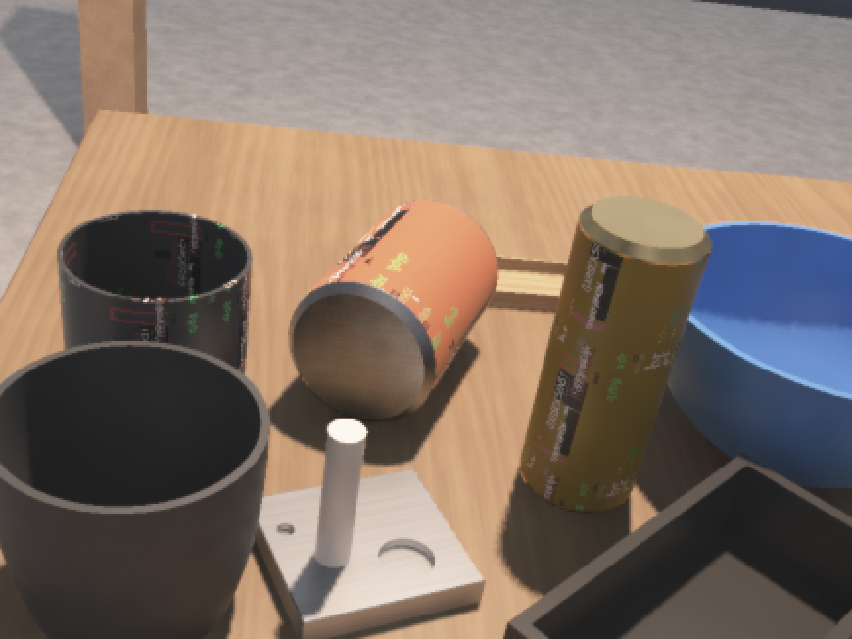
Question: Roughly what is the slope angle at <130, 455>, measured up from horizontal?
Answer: Approx. 81°

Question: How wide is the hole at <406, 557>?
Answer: Approx. 23 millimeters

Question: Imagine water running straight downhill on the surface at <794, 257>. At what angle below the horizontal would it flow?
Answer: Approx. 82°

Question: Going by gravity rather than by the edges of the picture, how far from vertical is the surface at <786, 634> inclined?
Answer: Approx. 90°

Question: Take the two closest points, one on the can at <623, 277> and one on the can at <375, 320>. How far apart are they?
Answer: Approx. 46 millimeters

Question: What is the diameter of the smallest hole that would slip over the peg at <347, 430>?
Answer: Approx. 14 millimeters

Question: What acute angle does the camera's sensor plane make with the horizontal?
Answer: Approx. 59°

